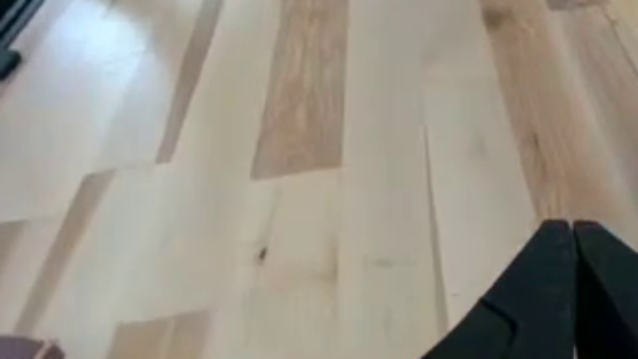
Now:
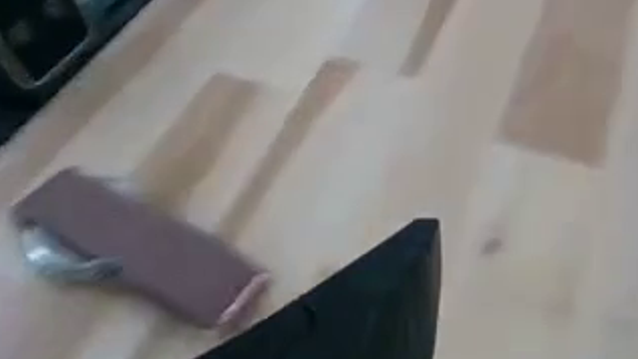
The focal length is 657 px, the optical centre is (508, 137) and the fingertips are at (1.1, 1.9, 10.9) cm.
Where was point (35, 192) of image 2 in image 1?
out of view
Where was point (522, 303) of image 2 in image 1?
[294, 285]
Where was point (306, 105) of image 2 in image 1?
[74, 217]
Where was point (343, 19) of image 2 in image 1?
[93, 141]
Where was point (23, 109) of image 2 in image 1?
out of view
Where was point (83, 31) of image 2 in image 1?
out of view
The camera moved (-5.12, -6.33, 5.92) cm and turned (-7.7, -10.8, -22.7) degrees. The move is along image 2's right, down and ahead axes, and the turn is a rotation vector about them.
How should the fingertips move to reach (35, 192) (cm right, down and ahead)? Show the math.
Same point in image 1: out of view, so can't triangulate
Depth ~ 22.7 cm
Right of the camera ~ -16.6 cm
Down from the camera ~ 1.9 cm
From the fingertips = (right, down, depth) - fingertips = (-16.6, 1.9, 22.7) - (1.1, 1.9, 10.9) = (-17.7, 0.0, 11.8) cm
Between the fingers? no
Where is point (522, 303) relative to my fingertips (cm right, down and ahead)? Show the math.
Same point in image 1: (294, 285)
Lens distortion: small
Corrected for the turn = (294, 285) rotated by (7.7, 10.8, 22.7) degrees = (403, 127)
Shift in y = 127 - 303 = -176 px
Pixels from centre = 127 - 137 = -10 px
Depth = (focal length * move down - pixels from centre * move ahead) / shift = (657 * (-6.33) - (-10) * 5.92) / (-176) = (-4158.81 - (-59.2)) / (-176) = -4099.61 / (-176) = 23.3 cm
Right of the camera = (x - centre x) * depth / focal length = (522 - 508) * 23.3 / 657 = 0.5 cm
Down from the camera = (y - centre y) * depth / focal length = (303 - 137) * 23.3 / 657 = 5.9 cm
From the fingertips = (right, down, depth) - fingertips = (0.5, 5.9, 23.3) - (1.1, 1.9, 10.9) = (-0.6, 4.0, 12.4) cm
Between the fingers? no
